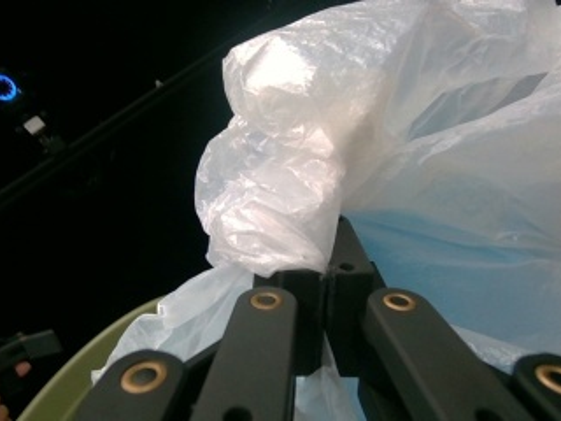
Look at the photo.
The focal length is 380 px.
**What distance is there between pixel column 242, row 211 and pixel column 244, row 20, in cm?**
About 123.6 centimeters

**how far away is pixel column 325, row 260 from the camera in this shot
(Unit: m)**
About 0.085 meters

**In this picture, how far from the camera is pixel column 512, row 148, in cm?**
About 12.1 centimeters

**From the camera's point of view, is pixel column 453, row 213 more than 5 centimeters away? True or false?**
True

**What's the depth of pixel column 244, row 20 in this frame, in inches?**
About 46.2 inches

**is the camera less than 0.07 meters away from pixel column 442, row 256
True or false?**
False

